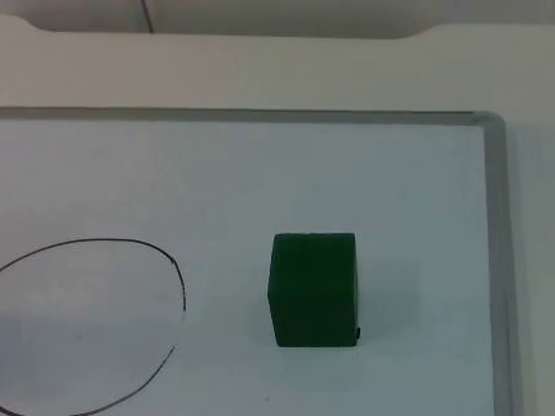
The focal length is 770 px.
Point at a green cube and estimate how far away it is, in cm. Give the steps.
Pixel: (313, 270)
Edges: (313, 234), (313, 346)
Apparent size = 346 - 234 = 112 px
Physical size ≈ 6.7 cm
Distance from the camera = focal length · physical size / apparent size = 770 · 6.7 / 112 = 46.1 cm
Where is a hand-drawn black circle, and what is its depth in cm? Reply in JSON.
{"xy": [88, 239], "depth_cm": 53.4}
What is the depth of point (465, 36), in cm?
68.8
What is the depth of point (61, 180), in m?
0.575
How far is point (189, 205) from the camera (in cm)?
55.3
